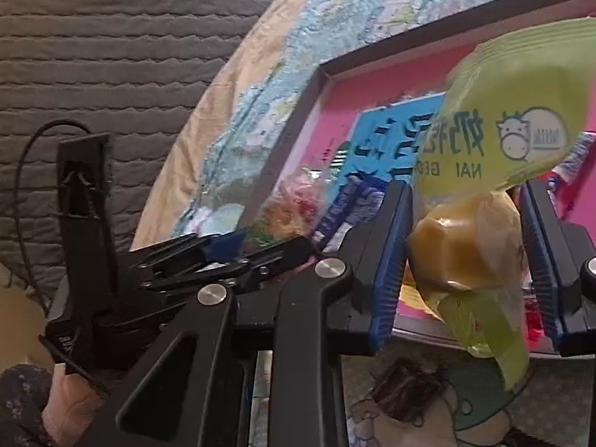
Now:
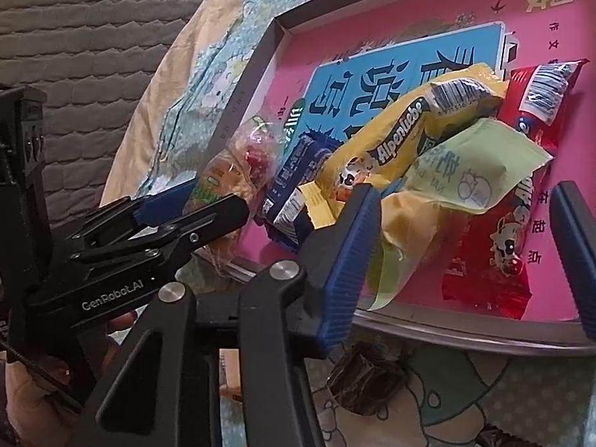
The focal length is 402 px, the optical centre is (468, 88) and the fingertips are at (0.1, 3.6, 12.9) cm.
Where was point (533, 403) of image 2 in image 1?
[553, 408]
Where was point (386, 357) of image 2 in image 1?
[424, 370]
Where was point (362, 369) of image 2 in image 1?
[403, 379]
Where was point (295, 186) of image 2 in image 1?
[344, 220]
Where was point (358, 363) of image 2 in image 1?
[400, 374]
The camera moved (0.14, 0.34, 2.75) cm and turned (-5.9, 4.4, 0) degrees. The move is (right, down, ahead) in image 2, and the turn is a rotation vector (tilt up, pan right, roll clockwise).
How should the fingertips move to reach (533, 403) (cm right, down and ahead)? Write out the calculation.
Same point in image 1: (553, 408)
Lens distortion: too large to triangulate
Depth ≈ 11.4 cm
Right of the camera ≈ 2.4 cm
Down from the camera ≈ 11.7 cm
Offset = (right, down, depth) - fingertips = (2.4, 11.7, 11.4) - (0.1, 3.6, 12.9) = (2.3, 8.1, -1.5) cm
Between the fingers? no
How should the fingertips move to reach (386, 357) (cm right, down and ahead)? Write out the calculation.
Same point in image 1: (424, 370)
Lens distortion: too large to triangulate
Depth ≈ 14.3 cm
Right of the camera ≈ -3.6 cm
Down from the camera ≈ 11.7 cm
Offset = (right, down, depth) - fingertips = (-3.6, 11.7, 14.3) - (0.1, 3.6, 12.9) = (-3.7, 8.1, 1.4) cm
Between the fingers? no
